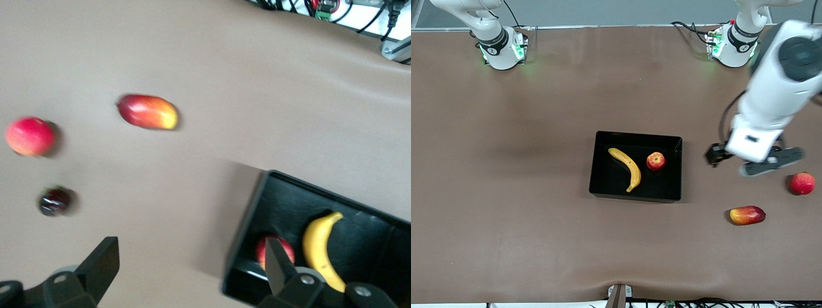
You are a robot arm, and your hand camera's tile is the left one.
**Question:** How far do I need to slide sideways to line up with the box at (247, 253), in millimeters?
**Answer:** right 96mm

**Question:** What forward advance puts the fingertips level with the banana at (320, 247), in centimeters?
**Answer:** 31.0cm

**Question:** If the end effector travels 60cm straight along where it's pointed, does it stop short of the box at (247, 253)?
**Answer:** no

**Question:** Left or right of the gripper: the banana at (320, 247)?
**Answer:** right

